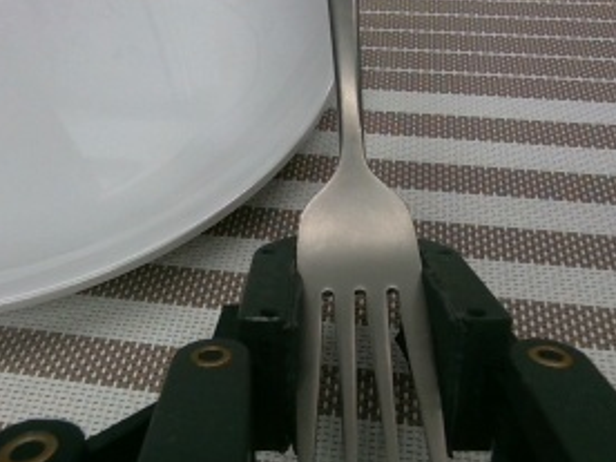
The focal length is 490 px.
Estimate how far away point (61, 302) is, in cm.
12.6
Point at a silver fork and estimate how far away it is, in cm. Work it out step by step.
Position in the image: (362, 266)
Endpoints: (297, 252), (415, 240)
Size in the image = √((415 - 297)² + (252 - 240)²) = 119 px
Real size ≈ 2.1 cm
Depth = focal length × real size / size in the image = 490 × 2.1 / 119 = 8.6 cm
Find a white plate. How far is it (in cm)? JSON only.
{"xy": [74, 112], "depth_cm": 16.2}
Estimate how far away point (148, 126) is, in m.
0.156
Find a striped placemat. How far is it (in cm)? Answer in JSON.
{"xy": [561, 152], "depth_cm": 14.9}
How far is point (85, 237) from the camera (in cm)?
12.5
